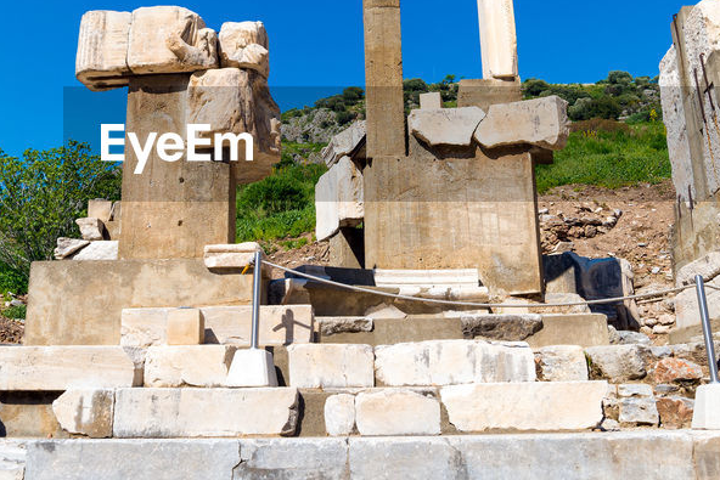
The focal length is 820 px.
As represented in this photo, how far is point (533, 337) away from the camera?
5.44m

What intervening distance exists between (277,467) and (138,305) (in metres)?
2.24

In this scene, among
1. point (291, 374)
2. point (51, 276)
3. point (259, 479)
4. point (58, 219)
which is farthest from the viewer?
point (58, 219)

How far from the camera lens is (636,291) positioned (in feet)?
43.9

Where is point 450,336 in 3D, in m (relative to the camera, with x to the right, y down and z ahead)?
(0.56, 0.60, 5.38)

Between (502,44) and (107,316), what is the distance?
4423 millimetres

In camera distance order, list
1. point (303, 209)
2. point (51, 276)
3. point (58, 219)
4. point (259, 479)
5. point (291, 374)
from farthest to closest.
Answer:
point (303, 209) > point (58, 219) > point (51, 276) > point (291, 374) > point (259, 479)

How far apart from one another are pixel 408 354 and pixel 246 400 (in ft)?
3.09

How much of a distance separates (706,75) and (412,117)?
3.35 meters

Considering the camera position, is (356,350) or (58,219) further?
(58,219)

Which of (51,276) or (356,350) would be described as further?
(51,276)

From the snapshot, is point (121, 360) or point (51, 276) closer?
point (121, 360)

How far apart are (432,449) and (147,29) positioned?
380cm

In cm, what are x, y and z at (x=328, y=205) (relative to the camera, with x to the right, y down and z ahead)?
(-36, -39, 902)

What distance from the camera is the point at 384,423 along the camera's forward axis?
4246 mm

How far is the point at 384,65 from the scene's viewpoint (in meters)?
7.30

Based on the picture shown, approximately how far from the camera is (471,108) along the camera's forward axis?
22.9ft

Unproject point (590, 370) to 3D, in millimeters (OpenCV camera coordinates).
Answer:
(1302, 724, 4911)

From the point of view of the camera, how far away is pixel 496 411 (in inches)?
167

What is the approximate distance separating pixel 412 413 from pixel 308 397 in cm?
57

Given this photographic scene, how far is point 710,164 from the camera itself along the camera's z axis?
838 cm

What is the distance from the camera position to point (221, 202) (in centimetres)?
598

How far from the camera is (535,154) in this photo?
7.14 meters
